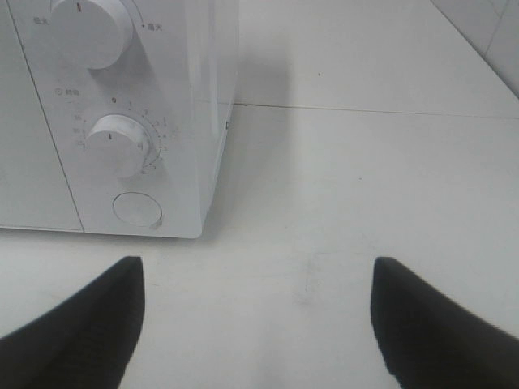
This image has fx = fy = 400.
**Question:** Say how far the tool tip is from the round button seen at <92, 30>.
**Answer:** About 160 mm from the round button seen at <92, 30>.

